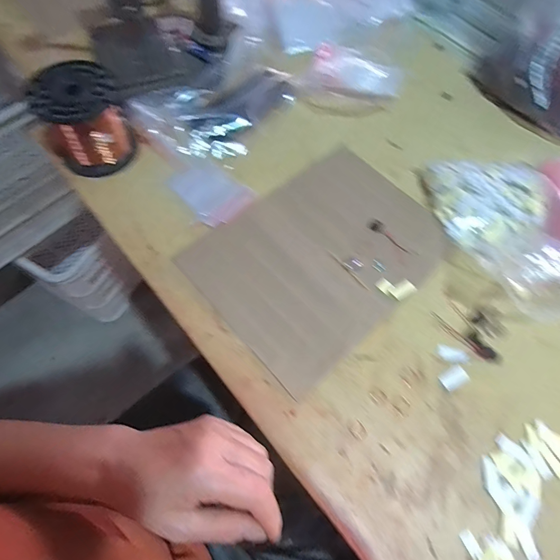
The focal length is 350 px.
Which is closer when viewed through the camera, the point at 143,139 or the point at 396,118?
the point at 143,139

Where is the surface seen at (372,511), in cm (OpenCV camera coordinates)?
(7.8, 19.5, 29.9)

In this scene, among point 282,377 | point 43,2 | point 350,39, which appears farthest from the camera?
point 43,2

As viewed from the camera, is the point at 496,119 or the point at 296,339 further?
the point at 496,119

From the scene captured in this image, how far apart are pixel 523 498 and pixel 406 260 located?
243mm

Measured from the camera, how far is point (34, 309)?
108.6 cm

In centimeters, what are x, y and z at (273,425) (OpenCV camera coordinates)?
(-0.6, 13.4, 32.3)

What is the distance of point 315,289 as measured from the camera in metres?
0.385

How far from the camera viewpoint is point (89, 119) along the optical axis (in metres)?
0.385

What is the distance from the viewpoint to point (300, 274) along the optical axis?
0.391 meters

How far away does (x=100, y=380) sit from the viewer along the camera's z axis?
3.316 feet

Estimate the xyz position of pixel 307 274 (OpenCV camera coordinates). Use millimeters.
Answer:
(31, -5, 391)

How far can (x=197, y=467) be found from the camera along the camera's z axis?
0.756 feet

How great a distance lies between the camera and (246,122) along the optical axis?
0.458 metres

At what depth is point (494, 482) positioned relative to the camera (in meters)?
0.314

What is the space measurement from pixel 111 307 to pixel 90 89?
81.6cm

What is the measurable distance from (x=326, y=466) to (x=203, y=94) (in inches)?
19.12

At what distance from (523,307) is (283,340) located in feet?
0.862

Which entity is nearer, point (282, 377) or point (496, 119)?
point (282, 377)

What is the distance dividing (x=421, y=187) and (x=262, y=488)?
0.396 metres

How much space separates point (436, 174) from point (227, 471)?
1.329ft

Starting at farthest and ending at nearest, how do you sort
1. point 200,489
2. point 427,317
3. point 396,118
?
point 396,118 → point 427,317 → point 200,489

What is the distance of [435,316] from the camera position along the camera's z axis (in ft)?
1.252
